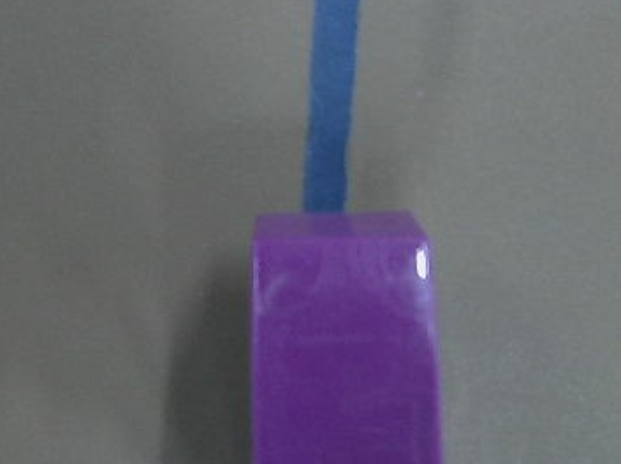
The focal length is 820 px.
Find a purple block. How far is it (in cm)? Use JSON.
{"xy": [343, 301], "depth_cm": 14.0}
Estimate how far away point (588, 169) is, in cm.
18.5
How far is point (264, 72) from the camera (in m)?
0.180
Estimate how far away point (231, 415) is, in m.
0.185
